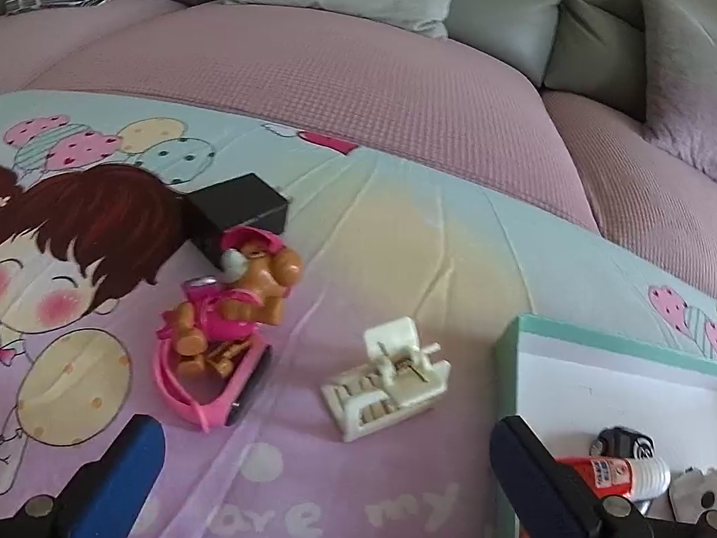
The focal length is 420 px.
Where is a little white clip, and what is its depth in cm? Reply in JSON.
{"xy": [399, 383], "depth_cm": 15.7}
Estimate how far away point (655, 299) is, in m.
0.27
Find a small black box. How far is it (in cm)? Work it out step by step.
Position in the image: (238, 201)
Edge pixels: (190, 239), (275, 190)
Span in pixels = √((275 - 190)² + (239 - 190)²) = 98 px
Physical span ≈ 5.7 cm
Depth = focal length × physical span / span in pixels = 420 × 5.7 / 98 = 24.4 cm
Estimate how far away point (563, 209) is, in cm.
36.6
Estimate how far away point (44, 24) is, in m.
0.56
